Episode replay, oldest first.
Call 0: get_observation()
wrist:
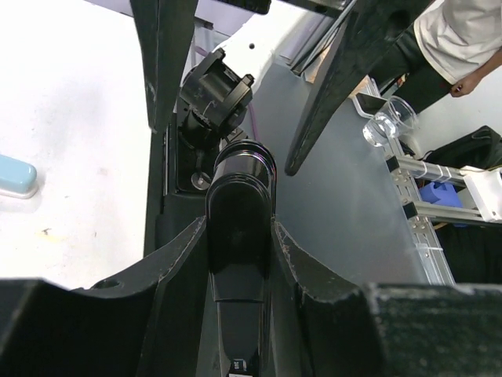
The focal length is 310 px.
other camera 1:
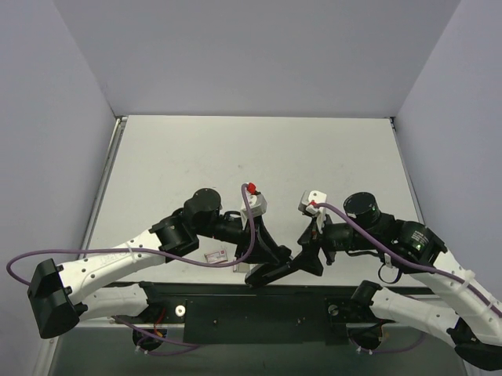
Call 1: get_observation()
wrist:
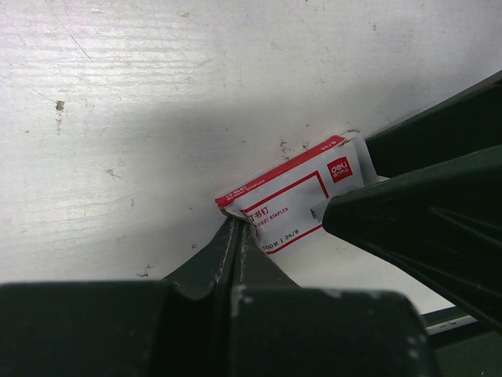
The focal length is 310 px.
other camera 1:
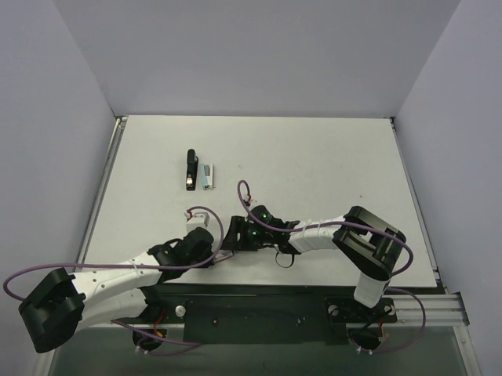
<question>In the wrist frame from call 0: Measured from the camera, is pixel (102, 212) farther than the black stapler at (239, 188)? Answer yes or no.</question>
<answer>Yes.</answer>
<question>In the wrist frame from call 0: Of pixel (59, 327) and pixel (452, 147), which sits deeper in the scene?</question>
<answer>pixel (452, 147)</answer>
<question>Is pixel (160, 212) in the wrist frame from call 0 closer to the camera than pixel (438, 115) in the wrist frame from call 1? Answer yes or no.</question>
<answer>No.</answer>
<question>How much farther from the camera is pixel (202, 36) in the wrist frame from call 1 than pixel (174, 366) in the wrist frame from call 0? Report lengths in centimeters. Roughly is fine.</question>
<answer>6</answer>
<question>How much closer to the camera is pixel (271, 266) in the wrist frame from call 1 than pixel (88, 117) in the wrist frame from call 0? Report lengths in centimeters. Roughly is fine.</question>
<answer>34</answer>
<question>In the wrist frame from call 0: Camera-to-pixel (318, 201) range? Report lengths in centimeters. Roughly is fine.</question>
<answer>56</answer>
